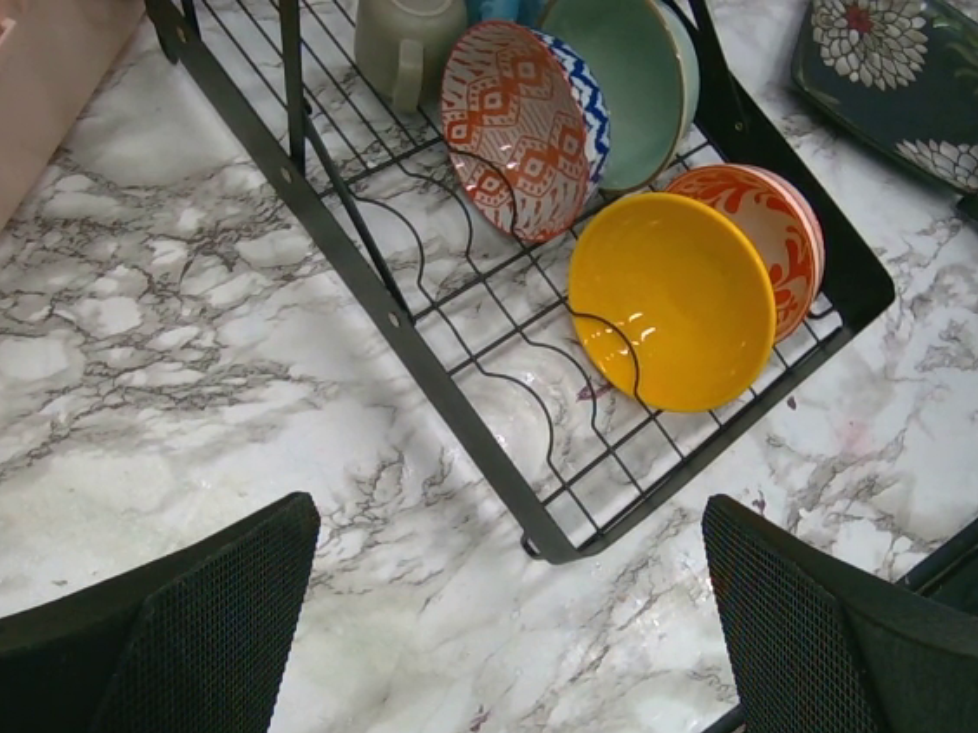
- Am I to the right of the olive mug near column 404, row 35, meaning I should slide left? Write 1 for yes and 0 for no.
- 1
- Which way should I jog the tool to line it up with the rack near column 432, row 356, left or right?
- left
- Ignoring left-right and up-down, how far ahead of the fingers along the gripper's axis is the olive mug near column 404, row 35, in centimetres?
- About 32.5 cm.
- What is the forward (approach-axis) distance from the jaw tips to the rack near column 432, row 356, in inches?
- I'd say 5.9 in.
